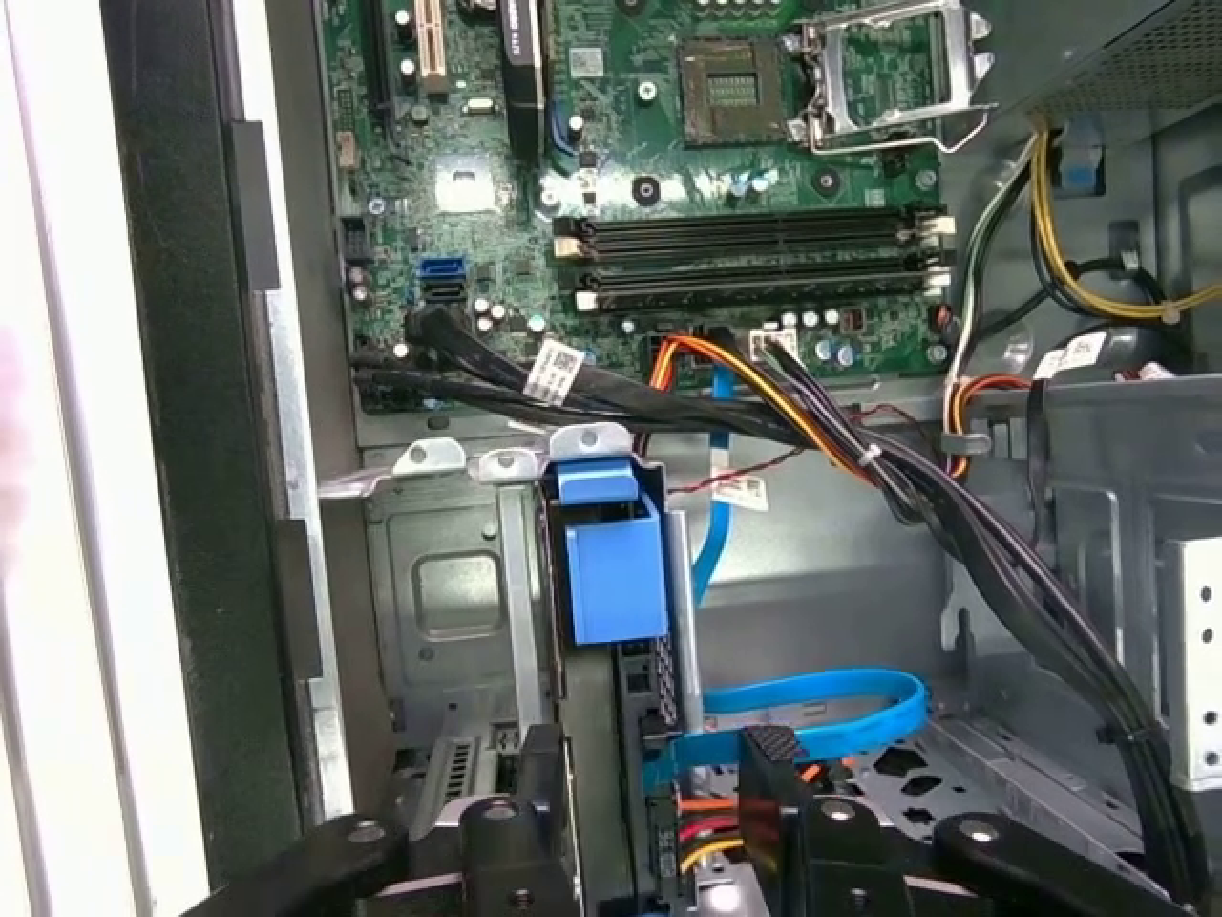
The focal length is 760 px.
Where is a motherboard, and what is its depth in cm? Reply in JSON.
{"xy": [583, 172], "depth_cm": 29.9}
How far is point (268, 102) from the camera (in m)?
0.145
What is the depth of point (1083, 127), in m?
0.307
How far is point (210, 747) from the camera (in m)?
0.142
